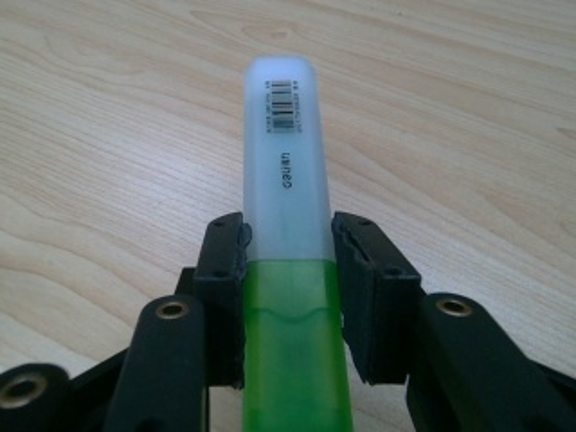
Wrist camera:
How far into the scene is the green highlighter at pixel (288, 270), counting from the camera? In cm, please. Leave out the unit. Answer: 8.6
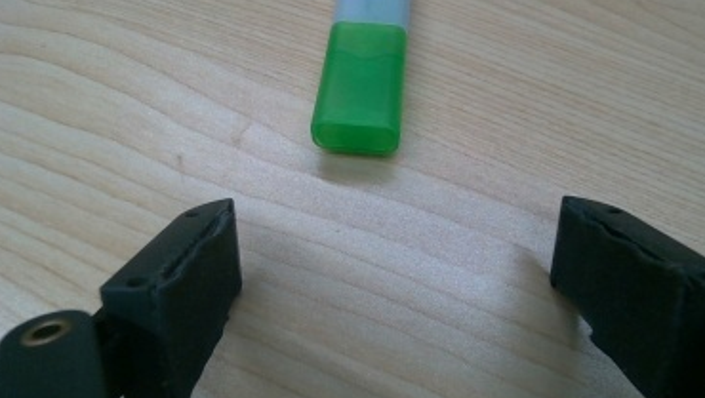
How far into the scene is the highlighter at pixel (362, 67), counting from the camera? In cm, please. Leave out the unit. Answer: 11.7
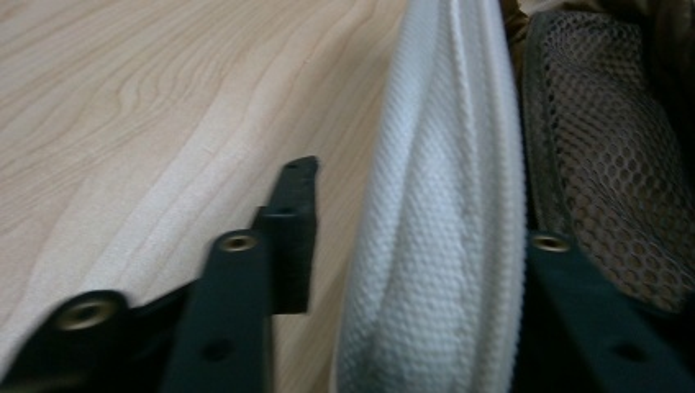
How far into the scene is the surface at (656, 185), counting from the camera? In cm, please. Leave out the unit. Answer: 11.4
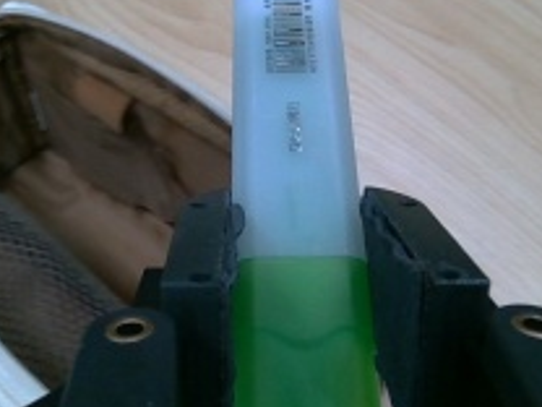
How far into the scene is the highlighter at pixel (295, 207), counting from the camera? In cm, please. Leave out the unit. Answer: 9.2
